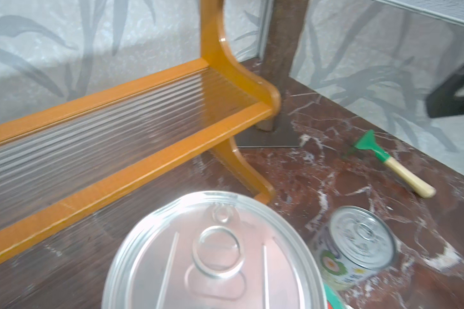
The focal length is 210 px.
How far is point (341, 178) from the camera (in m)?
0.410
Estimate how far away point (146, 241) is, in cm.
8.1
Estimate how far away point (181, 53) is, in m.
0.576
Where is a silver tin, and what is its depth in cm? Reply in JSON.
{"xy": [214, 295], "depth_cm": 7.4}
